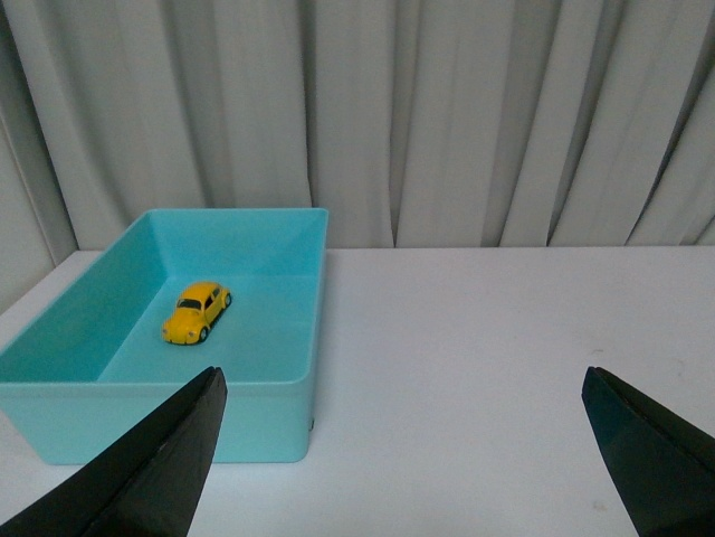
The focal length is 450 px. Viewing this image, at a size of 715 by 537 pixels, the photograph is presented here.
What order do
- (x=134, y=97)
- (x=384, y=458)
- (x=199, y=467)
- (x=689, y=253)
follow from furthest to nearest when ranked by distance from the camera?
(x=689, y=253) > (x=134, y=97) > (x=384, y=458) > (x=199, y=467)

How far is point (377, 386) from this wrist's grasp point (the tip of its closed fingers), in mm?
355

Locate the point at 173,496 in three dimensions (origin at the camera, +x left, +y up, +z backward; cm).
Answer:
(3.3, -4.0, -7.9)

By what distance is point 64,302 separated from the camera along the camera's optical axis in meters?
0.402

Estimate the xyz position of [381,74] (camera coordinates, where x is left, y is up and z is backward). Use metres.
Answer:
(-0.029, 0.238, -0.528)

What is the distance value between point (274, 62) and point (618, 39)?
40.5 centimetres

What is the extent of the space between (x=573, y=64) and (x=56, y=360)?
633 mm

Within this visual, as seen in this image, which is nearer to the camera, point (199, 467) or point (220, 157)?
point (199, 467)

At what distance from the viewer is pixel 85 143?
56.0 centimetres

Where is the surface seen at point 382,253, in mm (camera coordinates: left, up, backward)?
(-39, 33, -691)

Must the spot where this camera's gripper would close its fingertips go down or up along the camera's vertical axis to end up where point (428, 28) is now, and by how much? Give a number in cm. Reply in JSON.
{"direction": "up", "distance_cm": 30.3}

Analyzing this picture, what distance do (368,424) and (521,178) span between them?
0.393 meters

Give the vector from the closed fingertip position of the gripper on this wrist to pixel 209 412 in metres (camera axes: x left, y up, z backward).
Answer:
(0.040, -0.007, 0.009)

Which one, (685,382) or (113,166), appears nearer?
(685,382)

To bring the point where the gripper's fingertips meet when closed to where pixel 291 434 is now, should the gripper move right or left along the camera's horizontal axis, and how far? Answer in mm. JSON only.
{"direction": "left", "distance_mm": 59}

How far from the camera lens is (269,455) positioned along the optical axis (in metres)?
0.362

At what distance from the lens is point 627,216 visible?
2.079 feet

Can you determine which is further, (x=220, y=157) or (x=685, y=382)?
(x=220, y=157)

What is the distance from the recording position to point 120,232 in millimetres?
629

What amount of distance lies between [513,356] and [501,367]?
25 millimetres

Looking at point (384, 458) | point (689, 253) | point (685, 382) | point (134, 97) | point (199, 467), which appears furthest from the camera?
point (689, 253)

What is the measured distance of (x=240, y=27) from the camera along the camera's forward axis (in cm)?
49.7

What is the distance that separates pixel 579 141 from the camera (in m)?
0.593

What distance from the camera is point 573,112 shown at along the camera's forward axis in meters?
0.556

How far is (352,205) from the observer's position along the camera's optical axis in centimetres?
61.9

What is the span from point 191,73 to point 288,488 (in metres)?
0.474

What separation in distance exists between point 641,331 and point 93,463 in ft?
1.952
